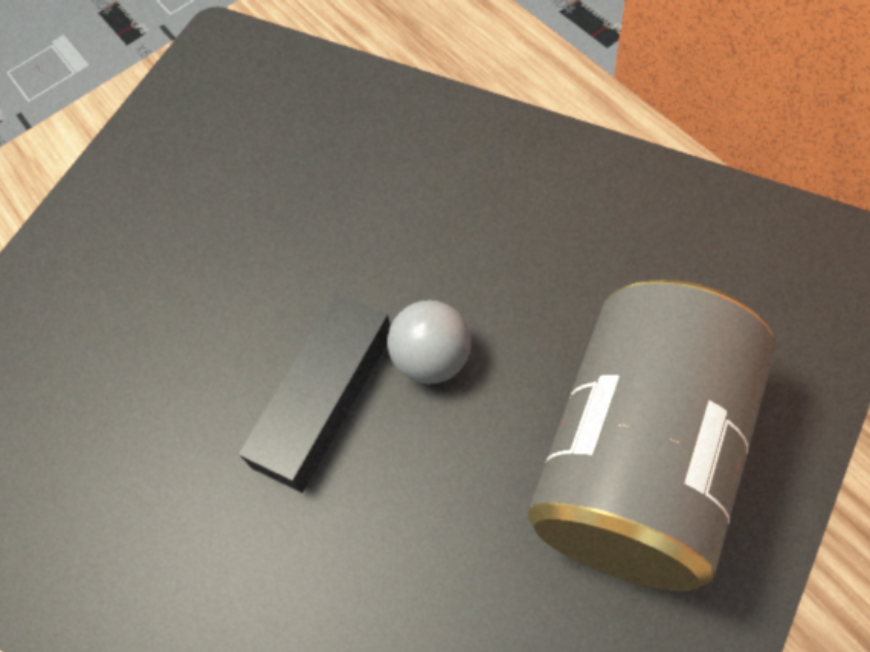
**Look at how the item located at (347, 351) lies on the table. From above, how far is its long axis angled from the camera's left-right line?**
64 deg

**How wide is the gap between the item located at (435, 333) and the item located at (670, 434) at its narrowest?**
0.054 m

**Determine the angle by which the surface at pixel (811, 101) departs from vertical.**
0 deg

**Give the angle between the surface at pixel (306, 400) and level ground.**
0 deg

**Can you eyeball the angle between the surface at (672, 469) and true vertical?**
75 deg

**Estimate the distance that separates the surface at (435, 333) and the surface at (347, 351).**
0.048 m

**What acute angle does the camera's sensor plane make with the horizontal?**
29 deg

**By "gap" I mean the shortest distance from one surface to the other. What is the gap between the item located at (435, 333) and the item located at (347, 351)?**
0.006 m

